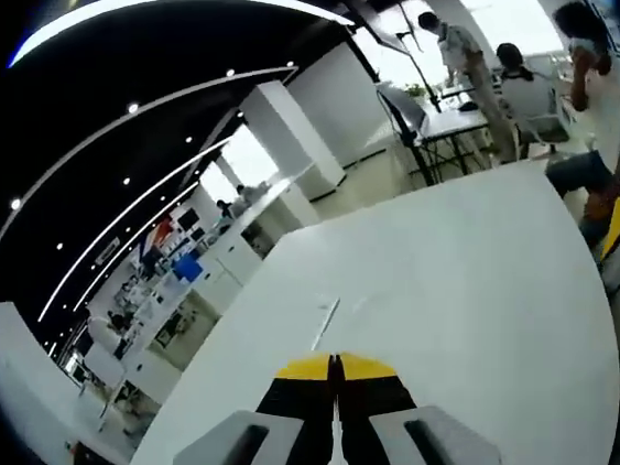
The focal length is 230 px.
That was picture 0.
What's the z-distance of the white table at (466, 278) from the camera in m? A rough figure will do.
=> 0.4 m
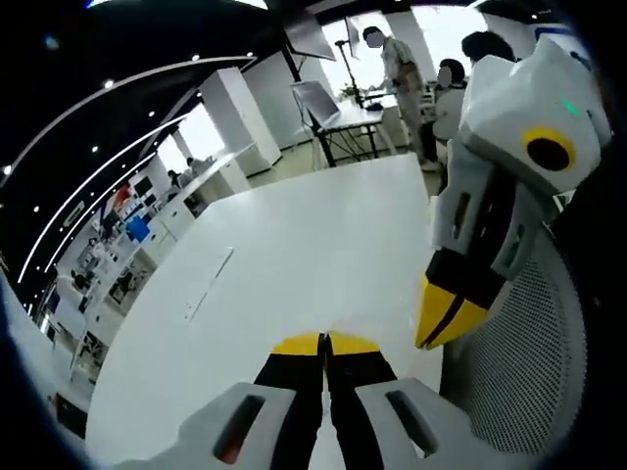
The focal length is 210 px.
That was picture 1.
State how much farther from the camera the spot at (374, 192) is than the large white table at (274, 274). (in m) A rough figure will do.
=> 0.1 m
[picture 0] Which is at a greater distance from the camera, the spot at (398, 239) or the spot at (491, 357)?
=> the spot at (398, 239)
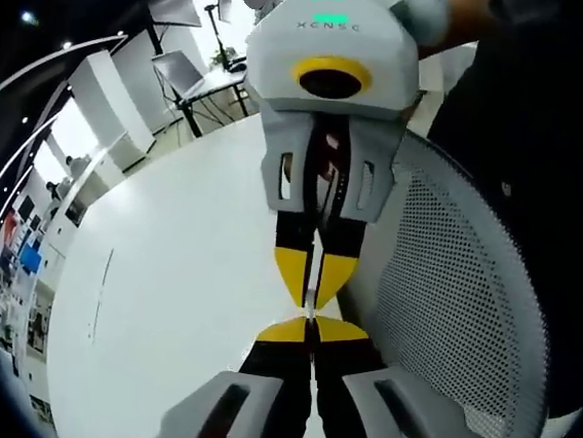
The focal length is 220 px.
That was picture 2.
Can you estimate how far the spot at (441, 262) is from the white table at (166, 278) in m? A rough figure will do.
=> 0.4 m
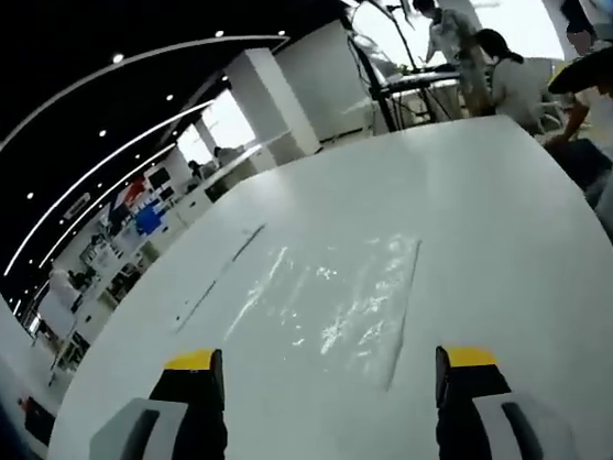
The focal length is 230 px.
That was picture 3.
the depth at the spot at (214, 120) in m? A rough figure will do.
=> 5.0 m
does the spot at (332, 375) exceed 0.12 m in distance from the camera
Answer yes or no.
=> yes
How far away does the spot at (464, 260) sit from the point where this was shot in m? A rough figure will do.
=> 0.2 m
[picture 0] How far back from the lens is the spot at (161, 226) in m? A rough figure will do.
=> 5.1 m
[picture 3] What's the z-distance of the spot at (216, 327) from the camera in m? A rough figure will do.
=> 0.3 m
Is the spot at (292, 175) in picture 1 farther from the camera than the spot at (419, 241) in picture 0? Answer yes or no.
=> yes
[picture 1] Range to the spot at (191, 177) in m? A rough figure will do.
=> 3.5 m
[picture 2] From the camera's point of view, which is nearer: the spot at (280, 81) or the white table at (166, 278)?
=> the spot at (280, 81)
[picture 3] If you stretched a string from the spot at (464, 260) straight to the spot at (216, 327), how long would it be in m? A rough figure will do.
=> 0.3 m
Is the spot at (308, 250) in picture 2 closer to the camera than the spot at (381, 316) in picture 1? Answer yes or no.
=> yes
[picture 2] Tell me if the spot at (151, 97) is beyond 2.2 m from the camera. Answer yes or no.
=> yes
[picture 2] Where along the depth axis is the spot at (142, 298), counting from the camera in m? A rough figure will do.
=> 0.3 m
